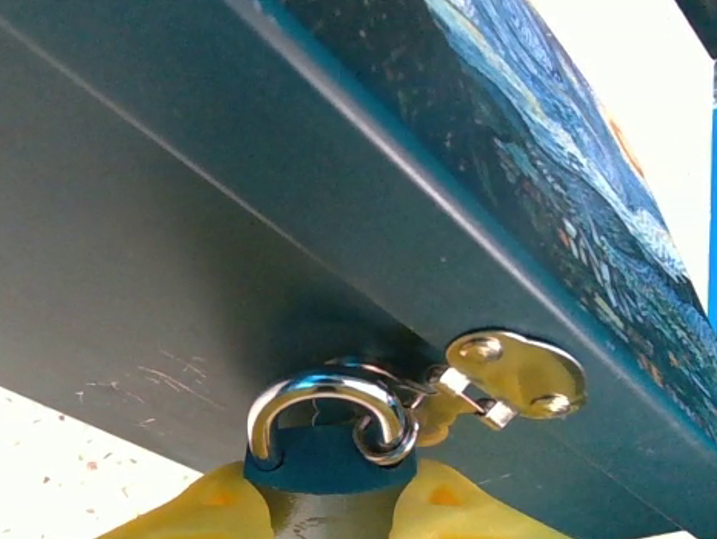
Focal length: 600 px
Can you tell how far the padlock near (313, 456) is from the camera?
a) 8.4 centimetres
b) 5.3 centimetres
a) 8.4 centimetres
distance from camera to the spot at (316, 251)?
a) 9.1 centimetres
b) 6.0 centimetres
b) 6.0 centimetres
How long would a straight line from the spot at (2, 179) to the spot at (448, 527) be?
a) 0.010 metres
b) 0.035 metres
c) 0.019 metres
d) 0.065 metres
d) 0.065 metres
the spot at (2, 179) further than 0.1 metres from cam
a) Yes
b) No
b) No
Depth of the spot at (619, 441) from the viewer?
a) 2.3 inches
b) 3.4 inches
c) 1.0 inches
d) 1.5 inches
b) 3.4 inches
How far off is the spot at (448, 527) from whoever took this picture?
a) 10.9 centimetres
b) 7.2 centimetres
b) 7.2 centimetres
